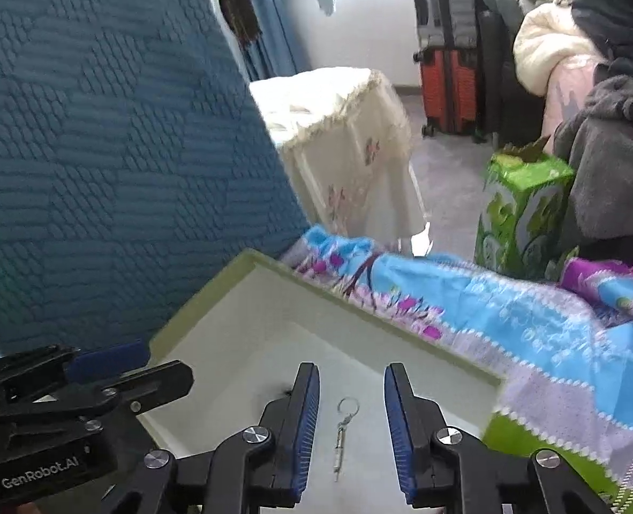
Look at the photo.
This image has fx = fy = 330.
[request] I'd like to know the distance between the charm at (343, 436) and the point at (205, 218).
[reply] 0.239 metres
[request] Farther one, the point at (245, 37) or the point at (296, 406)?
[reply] The point at (245, 37)
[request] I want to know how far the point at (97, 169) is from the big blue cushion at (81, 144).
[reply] 0.027 metres
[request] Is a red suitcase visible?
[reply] Yep
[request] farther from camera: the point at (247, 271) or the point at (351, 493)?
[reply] The point at (247, 271)
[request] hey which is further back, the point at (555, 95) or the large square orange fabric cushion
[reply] I can't find the large square orange fabric cushion in this picture.
